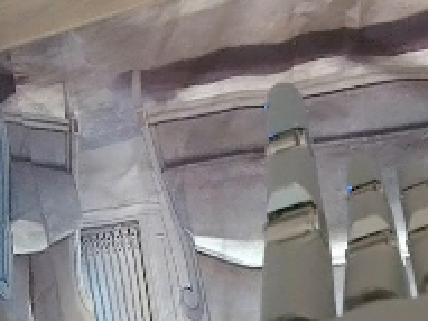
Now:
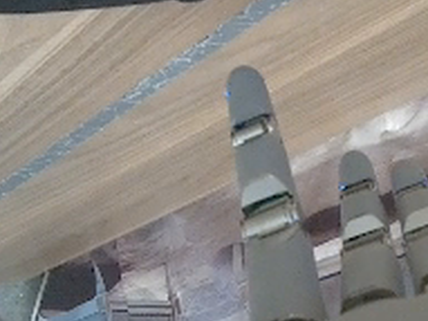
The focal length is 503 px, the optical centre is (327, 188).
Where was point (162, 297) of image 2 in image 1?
[59, 114]
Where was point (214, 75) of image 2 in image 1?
out of view
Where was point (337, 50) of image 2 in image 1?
out of view
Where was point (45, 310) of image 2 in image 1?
out of view
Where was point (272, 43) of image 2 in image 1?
out of view
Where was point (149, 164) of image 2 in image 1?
out of view
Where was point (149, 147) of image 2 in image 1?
out of view
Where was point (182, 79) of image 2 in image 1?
out of view
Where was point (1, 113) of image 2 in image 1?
out of view
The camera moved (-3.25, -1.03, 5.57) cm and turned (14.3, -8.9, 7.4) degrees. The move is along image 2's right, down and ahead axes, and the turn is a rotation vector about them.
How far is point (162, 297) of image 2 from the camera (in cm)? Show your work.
In image 1: (59, 114)
Lens distortion: small, but non-square pixels can throw off triangulation
Estimated depth ≈ 73.9 cm
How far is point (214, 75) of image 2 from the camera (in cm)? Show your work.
In image 1: out of view, so can't triangulate
Estimated depth ≈ 37.0 cm
